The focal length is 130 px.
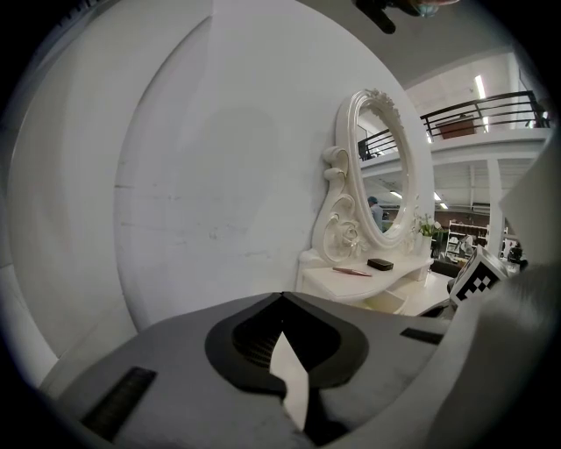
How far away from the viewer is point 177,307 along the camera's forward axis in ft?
0.832

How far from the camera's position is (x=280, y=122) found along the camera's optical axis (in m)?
0.302

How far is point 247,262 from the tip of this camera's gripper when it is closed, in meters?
0.221

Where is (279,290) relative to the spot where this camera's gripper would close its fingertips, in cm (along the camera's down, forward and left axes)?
(13.0, 23.0, 1.3)

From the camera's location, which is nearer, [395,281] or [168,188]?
[168,188]

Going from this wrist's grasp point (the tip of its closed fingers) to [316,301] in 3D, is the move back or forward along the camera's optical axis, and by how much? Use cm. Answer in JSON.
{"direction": "back", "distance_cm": 2.1}

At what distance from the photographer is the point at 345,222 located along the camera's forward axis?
343 mm

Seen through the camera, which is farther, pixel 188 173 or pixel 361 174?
pixel 361 174

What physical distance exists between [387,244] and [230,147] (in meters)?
0.586

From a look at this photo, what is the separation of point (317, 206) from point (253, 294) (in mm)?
293

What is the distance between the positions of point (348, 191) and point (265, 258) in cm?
28.9

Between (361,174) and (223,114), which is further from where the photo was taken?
(361,174)

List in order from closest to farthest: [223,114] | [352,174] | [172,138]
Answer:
[172,138] < [223,114] < [352,174]

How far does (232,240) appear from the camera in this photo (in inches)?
11.54

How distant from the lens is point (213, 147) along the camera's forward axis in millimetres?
259

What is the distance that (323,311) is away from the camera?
0.072 m

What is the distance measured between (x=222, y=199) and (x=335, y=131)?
0.400m

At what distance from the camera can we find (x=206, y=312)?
69 mm

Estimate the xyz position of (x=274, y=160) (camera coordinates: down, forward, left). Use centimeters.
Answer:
(-15.7, 30.8, 1.5)

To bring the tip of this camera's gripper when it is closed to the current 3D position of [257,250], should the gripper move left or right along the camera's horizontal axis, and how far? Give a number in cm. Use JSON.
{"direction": "left", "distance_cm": 6.5}

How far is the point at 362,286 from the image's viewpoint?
0.234 m

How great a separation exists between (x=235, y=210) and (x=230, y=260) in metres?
0.120

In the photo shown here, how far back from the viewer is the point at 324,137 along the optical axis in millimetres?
346

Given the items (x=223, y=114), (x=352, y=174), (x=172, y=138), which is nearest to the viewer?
(x=172, y=138)

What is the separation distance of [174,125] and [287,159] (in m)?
0.294

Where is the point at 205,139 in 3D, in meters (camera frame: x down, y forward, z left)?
(-0.195, 0.250, 0.174)

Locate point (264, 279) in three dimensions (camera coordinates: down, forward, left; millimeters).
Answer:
(143, 324, 43)
